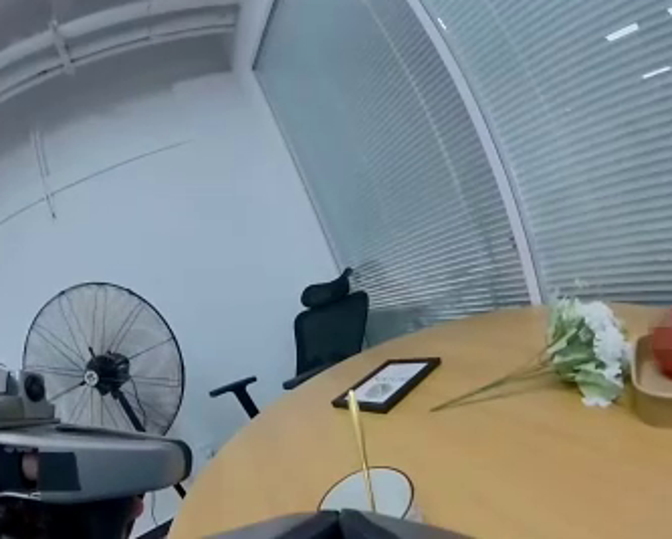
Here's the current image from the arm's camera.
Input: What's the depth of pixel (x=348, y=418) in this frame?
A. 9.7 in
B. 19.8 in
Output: B.
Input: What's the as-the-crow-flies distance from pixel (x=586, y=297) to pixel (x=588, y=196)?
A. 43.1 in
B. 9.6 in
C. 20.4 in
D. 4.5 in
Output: B.
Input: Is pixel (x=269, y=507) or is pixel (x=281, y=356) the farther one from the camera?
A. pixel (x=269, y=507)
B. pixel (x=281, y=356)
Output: B.
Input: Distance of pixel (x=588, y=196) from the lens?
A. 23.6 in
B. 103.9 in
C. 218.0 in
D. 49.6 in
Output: A.
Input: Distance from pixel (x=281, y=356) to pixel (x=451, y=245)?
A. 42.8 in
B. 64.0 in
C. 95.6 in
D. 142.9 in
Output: A.
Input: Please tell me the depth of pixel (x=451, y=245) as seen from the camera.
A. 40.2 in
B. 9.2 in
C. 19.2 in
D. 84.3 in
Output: A.
